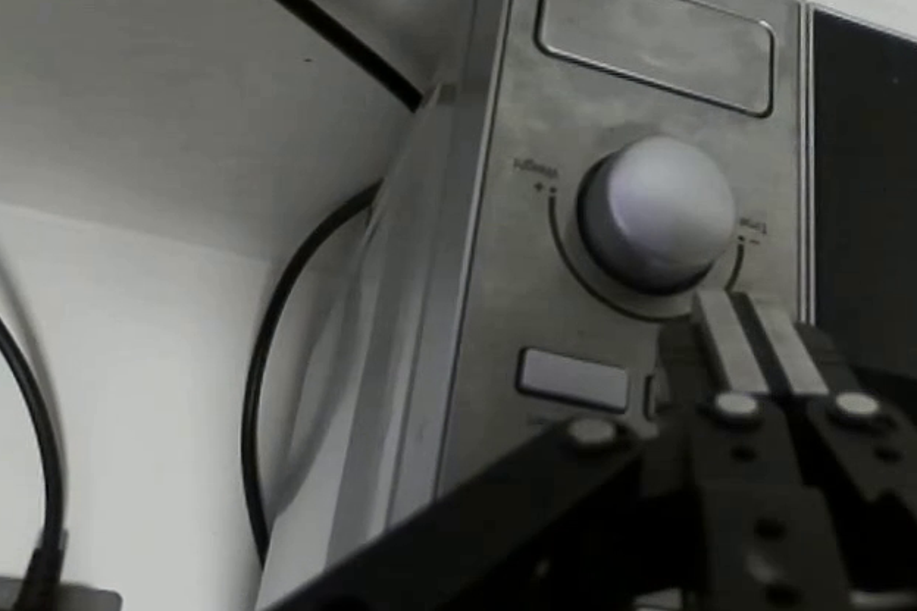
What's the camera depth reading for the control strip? around 20.1 cm
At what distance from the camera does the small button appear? around 19.4 cm
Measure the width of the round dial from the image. around 3.3 cm
